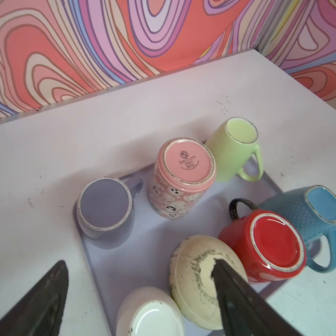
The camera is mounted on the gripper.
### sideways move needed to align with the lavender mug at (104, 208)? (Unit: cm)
left 4.7 centimeters

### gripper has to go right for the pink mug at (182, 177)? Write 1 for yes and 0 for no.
1

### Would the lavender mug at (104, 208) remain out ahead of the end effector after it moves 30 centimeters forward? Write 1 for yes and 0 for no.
0

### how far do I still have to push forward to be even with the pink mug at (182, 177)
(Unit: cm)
15.6 centimeters

